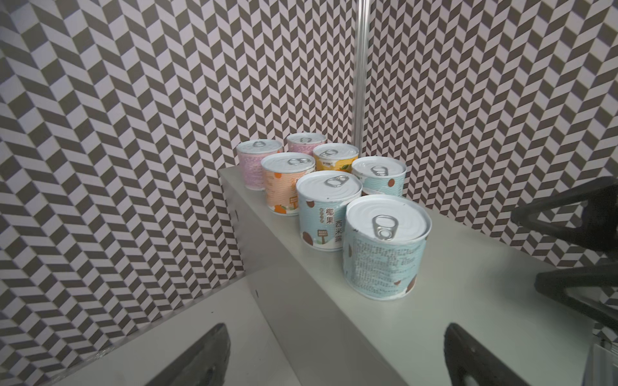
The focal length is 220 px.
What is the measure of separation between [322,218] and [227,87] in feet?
1.495

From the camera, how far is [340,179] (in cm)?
26.3

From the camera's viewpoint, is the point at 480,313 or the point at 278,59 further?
the point at 278,59

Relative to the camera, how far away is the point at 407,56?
622 mm

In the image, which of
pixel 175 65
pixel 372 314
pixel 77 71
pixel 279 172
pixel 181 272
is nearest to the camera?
pixel 372 314

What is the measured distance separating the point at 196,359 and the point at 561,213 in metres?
0.716

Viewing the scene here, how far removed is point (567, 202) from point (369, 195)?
18.6 cm

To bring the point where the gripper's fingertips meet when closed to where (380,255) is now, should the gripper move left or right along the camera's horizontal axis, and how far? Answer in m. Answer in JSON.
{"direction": "right", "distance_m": 0.038}

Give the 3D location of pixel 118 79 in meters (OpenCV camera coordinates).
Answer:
(-0.383, -0.220, 0.385)

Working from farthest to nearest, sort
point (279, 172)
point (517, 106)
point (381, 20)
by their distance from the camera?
point (381, 20) > point (517, 106) > point (279, 172)

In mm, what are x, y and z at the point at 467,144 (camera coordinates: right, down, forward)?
(368, -173, 592)

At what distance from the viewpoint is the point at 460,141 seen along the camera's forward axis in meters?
0.604

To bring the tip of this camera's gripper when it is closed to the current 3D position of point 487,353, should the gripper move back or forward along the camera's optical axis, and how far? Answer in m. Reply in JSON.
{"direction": "back", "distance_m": 0.023}

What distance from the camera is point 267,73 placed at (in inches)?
21.84

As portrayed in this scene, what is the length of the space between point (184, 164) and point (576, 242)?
0.663 meters

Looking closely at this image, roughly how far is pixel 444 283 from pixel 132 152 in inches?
22.80

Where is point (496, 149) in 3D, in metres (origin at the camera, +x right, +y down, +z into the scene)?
(0.415, -0.150, 0.550)

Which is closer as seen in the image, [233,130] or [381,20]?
[233,130]

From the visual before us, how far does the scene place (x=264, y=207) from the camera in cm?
32.1

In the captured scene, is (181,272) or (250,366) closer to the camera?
(250,366)

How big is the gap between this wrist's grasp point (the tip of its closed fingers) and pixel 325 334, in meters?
0.161

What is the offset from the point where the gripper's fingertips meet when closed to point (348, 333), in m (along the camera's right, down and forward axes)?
(0.014, 0.049, 0.095)

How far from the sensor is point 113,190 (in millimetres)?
429

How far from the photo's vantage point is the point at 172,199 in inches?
19.79

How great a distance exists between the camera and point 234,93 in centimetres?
51.6

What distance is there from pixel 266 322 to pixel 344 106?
689 millimetres

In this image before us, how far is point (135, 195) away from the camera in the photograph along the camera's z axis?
453 mm
